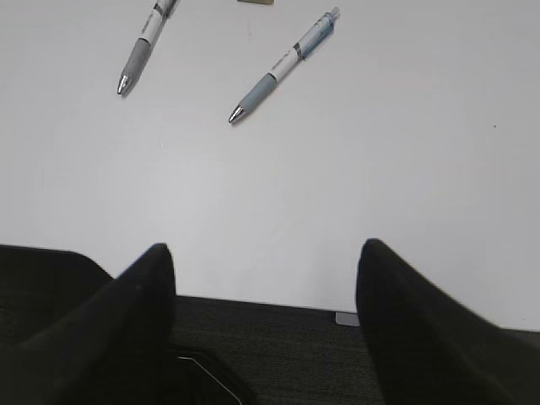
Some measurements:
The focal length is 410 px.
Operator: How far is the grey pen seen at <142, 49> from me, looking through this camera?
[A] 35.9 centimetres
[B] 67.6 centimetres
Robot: [A]
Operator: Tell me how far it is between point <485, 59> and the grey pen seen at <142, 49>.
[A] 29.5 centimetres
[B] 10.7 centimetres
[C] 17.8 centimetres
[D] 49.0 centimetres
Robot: [A]
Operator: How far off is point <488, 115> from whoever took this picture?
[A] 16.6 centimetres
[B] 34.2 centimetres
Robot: [B]
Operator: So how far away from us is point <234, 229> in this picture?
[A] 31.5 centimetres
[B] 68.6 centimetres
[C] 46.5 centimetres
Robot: [A]
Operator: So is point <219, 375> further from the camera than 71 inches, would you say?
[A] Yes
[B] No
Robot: [B]
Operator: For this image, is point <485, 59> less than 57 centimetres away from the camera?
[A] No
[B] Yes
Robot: [B]
